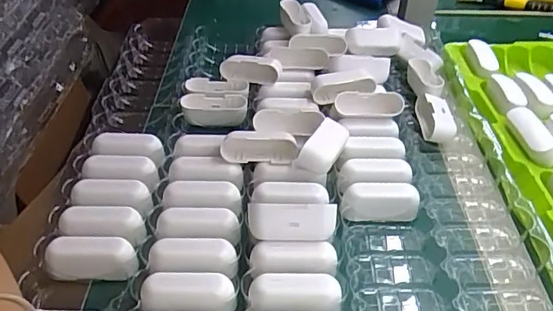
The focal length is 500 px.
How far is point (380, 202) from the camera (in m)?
0.409
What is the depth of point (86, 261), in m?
0.359
